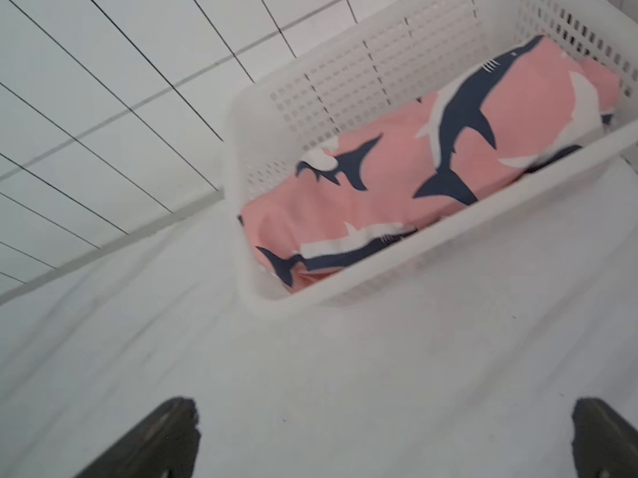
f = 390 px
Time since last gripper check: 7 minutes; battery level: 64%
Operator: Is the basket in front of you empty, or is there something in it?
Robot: It isn't empty; there is a patterned piece of fabric in it.
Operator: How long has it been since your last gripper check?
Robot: 7 minutes
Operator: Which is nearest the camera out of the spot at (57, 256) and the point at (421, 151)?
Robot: The point at (421, 151).
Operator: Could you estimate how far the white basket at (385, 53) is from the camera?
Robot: About 42.6 centimeters.
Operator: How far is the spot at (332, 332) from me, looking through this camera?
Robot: About 38.5 centimeters.
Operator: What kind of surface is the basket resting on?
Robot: A white, marble-patterned surface
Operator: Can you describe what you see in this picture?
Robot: A white plastic basket holding pink fabric with a navy and white shark pattern sits on a pale marbled surface beside a white tiled wall, with dark gripper tips at the bottom edge.
